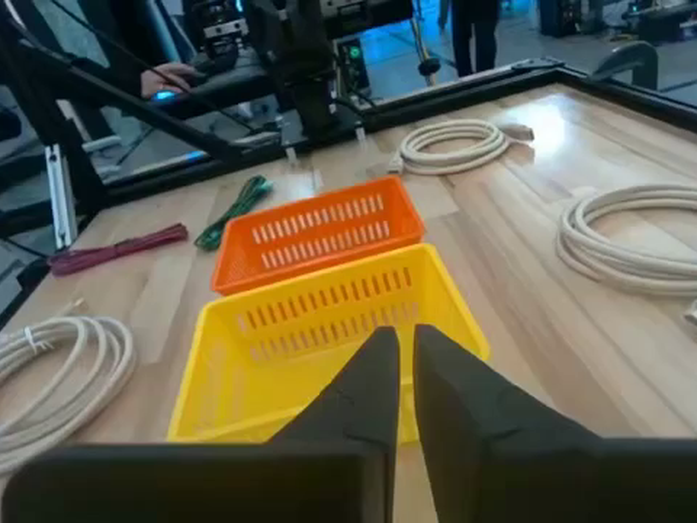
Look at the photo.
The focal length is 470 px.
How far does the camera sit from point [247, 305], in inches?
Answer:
12.0
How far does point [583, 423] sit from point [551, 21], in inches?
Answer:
189.0
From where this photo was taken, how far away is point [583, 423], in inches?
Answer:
9.2
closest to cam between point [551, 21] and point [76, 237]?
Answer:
point [76, 237]
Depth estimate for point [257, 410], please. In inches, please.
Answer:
11.5
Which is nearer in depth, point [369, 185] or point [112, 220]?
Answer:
point [369, 185]
